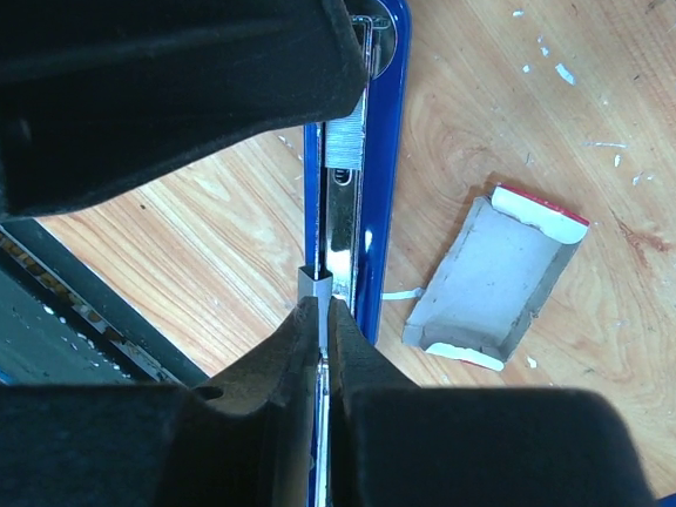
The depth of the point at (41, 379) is 26 centimetres.
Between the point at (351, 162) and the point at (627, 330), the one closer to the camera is the point at (351, 162).
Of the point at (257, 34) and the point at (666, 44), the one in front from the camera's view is the point at (257, 34).
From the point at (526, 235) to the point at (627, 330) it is 7 centimetres.
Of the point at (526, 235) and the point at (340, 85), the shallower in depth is the point at (340, 85).
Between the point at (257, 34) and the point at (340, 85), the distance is 3 centimetres.
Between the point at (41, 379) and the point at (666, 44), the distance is 33 centimetres.
